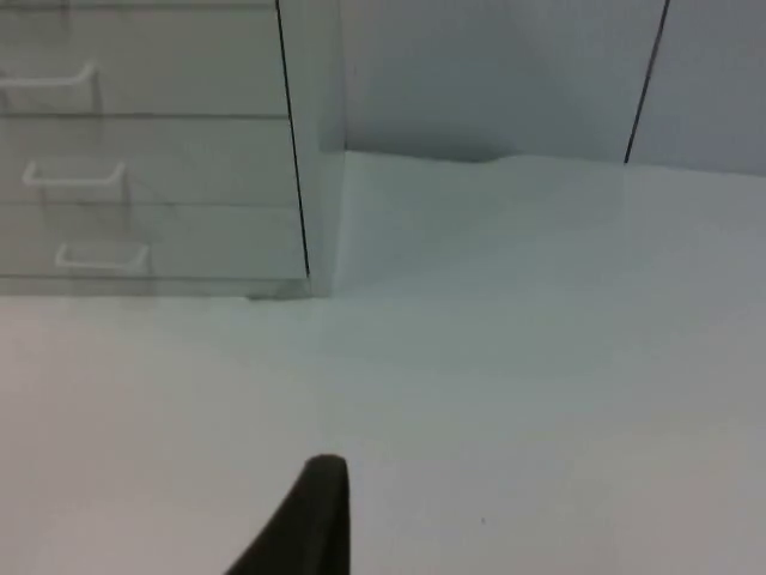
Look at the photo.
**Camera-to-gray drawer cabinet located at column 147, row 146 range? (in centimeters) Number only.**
50.8

